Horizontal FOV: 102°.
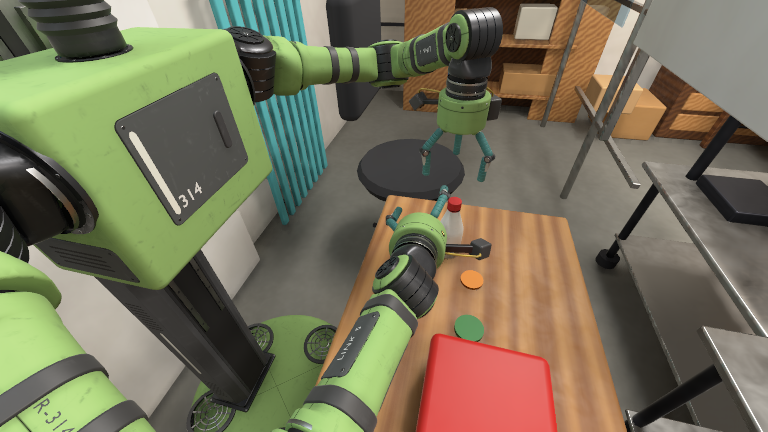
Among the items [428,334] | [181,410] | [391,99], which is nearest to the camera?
[428,334]

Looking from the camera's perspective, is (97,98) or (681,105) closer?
(97,98)

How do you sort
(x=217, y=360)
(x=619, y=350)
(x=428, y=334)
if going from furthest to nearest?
(x=619, y=350) → (x=217, y=360) → (x=428, y=334)

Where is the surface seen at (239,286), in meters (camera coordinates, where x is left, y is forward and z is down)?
(0.705, 1.525, 0.344)

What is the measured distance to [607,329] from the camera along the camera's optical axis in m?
1.334

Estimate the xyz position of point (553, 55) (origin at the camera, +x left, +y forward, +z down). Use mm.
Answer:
(-1356, 2501, -1284)

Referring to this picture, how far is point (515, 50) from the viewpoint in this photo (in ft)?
9.167

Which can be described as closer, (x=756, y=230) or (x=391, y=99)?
(x=756, y=230)

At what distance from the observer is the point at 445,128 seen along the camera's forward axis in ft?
1.702

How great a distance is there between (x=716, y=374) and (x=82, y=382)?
0.903 m

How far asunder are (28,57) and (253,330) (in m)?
0.980

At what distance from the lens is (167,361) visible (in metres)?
1.164

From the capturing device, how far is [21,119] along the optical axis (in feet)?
0.758

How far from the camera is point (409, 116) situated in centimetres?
298.7

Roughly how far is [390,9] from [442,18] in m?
0.752

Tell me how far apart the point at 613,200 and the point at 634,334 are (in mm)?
975

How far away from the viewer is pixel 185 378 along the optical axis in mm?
1226

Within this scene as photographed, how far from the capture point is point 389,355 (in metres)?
0.292

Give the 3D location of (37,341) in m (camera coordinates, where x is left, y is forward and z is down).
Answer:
(0.221, 0.199, 0.080)

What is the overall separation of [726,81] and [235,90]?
1.065 m

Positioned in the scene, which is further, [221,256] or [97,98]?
[221,256]

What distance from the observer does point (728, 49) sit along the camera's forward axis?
29.21 inches

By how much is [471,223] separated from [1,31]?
78.0cm
